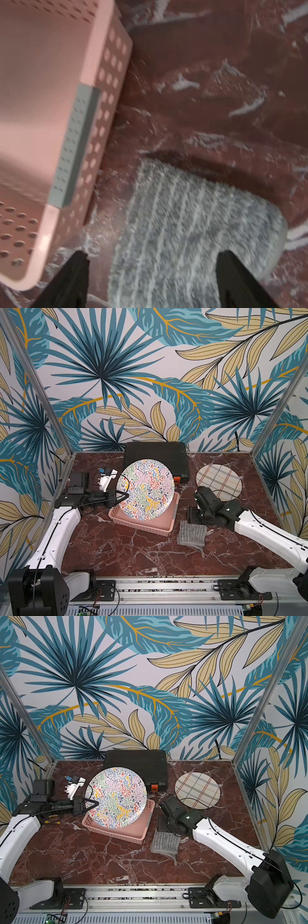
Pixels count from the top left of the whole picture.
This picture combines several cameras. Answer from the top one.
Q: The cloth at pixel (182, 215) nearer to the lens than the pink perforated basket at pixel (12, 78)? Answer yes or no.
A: yes
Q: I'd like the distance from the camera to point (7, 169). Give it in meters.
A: Its depth is about 0.259 meters.
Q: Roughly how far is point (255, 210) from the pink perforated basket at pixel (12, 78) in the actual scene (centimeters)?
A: approx 28.1 centimeters
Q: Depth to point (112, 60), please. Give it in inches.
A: About 7.1 inches from the camera.
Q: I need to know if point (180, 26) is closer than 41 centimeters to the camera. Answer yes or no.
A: yes
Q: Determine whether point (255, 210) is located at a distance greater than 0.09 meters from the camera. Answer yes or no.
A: yes
